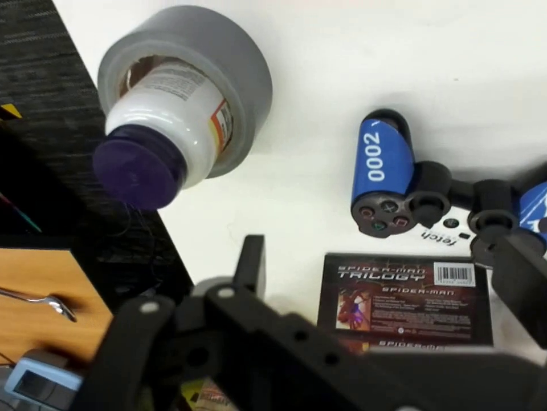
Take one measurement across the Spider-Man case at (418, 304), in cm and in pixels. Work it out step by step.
Actual size: about 13.7 cm
Endpoints: (319, 302), (489, 306)
Size in the image = sqrt((489 - 319)^2 + (306 - 302)^2) = 170 px
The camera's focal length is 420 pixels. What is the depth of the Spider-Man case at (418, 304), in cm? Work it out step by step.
Distance = focal length * actual size / size in the image = 420 * 13.7 / 170 = 33.8 cm
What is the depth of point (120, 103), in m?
0.230
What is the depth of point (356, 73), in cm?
27.4
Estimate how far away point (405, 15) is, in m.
0.246
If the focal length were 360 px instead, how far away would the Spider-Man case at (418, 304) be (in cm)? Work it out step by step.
Distance = focal length * actual size / size in the image = 360 * 13.7 / 170 = 29.0 cm
